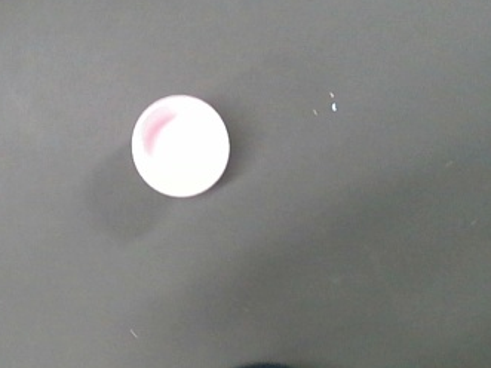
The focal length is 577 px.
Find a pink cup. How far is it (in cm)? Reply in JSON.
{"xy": [180, 146], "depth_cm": 49.4}
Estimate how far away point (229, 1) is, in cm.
51.4
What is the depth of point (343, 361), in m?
0.575
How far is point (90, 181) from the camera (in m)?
0.530
